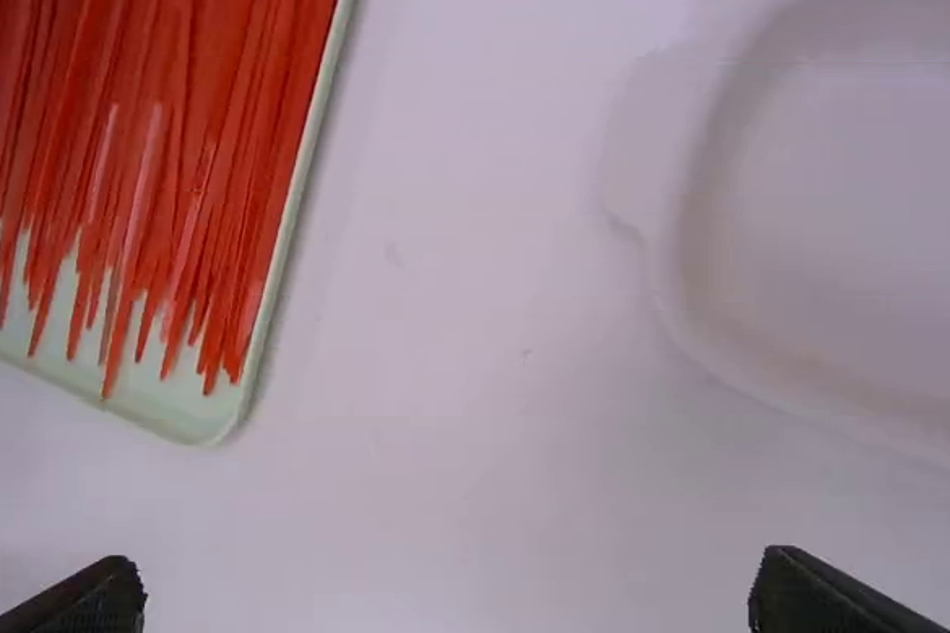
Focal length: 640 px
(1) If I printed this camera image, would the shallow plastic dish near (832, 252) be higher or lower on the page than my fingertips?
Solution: Higher
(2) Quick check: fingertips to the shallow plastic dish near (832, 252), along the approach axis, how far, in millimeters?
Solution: 152 millimeters
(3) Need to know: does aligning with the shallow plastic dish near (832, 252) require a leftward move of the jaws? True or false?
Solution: False
